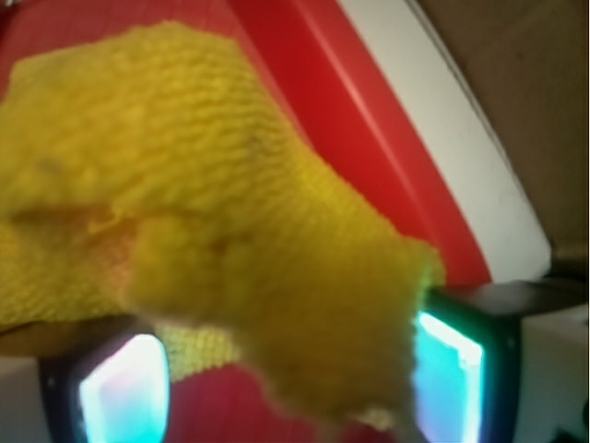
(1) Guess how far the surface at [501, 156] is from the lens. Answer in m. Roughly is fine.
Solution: 0.09
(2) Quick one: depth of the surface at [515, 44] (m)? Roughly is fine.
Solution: 0.08
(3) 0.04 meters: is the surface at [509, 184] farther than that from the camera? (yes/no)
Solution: yes
